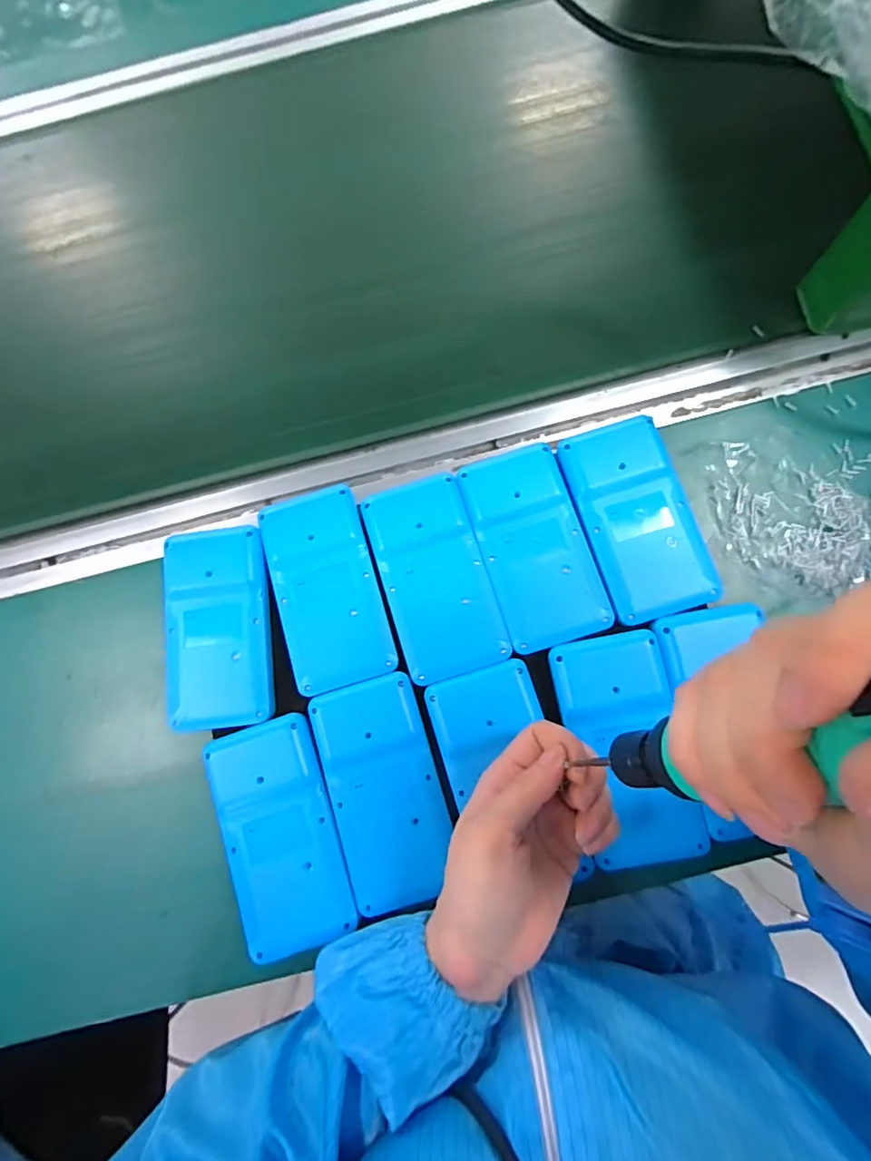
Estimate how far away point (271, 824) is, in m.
0.33
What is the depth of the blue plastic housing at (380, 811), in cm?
33.7
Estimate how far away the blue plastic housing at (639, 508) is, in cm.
36.2
